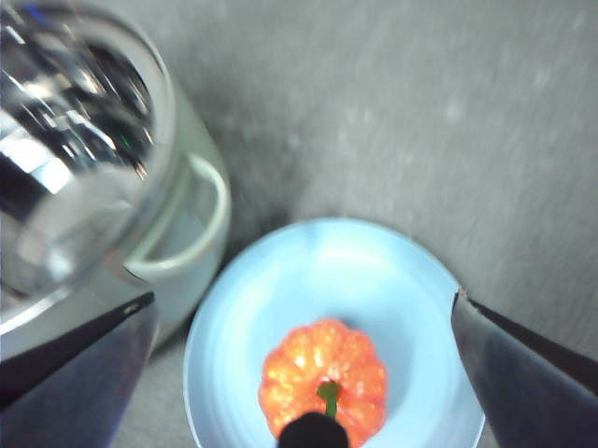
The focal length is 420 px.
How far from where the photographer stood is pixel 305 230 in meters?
0.321

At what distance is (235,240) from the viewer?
34.9cm

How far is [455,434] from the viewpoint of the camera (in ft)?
0.872

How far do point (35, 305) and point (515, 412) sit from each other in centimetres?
20.1

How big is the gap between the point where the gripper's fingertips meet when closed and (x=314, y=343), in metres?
0.128

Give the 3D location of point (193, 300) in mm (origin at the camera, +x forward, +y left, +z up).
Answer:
(290, 77, -53)

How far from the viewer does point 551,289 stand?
12.08 inches

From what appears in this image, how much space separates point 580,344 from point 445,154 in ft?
0.573

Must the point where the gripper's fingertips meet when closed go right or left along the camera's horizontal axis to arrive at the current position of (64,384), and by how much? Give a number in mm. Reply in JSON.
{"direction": "left", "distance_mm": 48}

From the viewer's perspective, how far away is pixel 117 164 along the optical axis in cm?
36.3

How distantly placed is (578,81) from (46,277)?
0.484 m

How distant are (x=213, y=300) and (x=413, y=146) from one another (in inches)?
8.39

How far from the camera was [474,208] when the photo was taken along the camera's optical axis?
33.9cm

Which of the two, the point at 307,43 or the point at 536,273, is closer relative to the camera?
the point at 536,273

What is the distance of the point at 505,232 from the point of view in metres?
0.328

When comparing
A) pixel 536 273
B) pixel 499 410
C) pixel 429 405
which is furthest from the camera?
pixel 536 273

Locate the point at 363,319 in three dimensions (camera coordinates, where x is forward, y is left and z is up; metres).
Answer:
(0.311, -0.042, -0.072)

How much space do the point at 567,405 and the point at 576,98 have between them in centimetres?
37.3

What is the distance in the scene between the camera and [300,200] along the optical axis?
35.9 centimetres

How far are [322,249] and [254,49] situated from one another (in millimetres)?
238

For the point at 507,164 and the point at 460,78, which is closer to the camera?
the point at 507,164

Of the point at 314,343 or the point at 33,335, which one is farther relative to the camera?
the point at 314,343

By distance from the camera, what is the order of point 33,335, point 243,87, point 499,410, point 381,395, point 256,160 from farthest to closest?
point 243,87
point 256,160
point 381,395
point 33,335
point 499,410

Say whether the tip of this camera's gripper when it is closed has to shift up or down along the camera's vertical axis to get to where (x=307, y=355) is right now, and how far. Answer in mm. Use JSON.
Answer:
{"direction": "down", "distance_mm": 53}

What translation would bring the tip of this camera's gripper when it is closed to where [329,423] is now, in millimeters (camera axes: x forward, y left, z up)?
(37, -9, -55)

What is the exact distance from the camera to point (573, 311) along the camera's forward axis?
0.983 ft

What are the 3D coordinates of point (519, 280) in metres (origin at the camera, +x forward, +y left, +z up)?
(0.312, -0.157, -0.043)
